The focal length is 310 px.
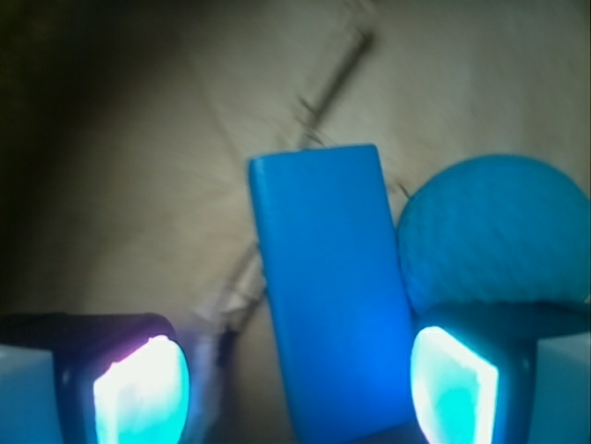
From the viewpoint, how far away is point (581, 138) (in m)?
0.071

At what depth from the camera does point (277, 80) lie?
83 mm

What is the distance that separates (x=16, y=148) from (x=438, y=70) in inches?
5.18

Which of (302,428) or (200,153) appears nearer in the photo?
(302,428)

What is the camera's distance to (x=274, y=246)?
0.205 ft

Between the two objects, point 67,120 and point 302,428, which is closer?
point 302,428

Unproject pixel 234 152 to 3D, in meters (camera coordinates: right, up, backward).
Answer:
(-0.013, 0.020, -0.083)

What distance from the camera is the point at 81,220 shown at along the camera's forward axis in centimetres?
8.8

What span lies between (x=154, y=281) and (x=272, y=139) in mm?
50

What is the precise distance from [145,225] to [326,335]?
5.7 centimetres

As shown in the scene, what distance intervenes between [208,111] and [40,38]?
2.63 inches

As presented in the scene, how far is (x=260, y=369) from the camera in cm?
7.6

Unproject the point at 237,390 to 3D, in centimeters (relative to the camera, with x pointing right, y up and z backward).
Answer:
(-1.1, -4.2, -7.6)

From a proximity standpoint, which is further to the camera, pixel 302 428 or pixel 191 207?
pixel 191 207

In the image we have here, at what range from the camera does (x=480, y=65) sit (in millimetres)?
77

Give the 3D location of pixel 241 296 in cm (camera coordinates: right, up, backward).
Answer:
(-1.0, -1.8, -7.8)

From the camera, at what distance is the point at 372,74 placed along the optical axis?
0.080 m

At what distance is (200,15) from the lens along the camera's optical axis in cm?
8.8

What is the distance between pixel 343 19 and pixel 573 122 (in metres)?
0.068

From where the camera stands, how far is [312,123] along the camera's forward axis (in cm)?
8.1
